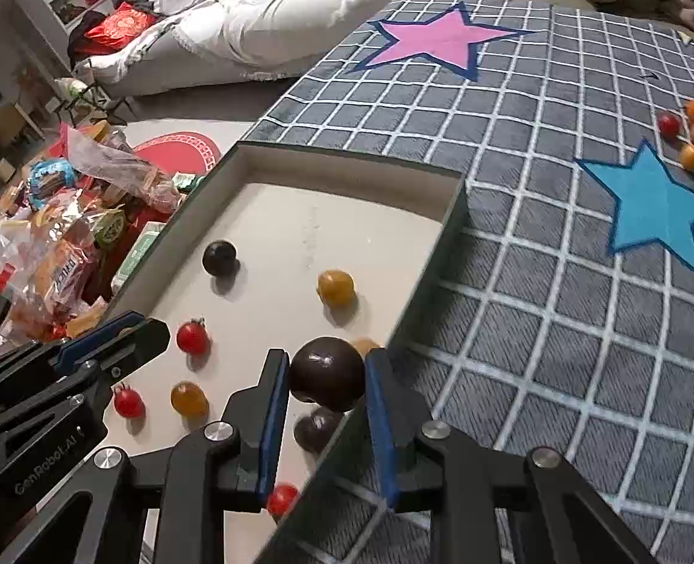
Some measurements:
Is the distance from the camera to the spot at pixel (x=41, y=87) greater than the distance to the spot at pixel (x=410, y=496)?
Yes.
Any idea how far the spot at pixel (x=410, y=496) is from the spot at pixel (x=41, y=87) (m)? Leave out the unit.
5.731
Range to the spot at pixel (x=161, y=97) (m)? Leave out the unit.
1.999
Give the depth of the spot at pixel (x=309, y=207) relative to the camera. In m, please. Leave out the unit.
0.277
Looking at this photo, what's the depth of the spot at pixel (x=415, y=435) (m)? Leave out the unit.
0.075
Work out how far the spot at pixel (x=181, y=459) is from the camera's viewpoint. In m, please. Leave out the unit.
0.063
